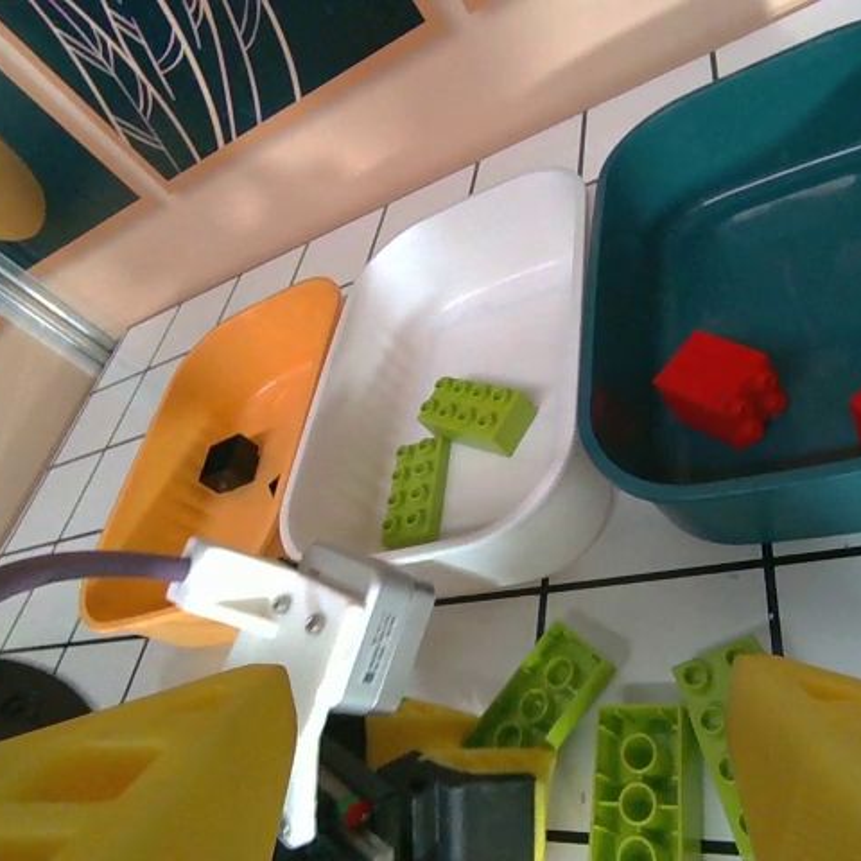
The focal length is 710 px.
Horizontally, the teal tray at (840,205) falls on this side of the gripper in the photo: right
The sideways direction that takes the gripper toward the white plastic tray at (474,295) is left.
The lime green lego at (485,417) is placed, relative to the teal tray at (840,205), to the left in this shot.
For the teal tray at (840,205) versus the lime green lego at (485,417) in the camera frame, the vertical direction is up.
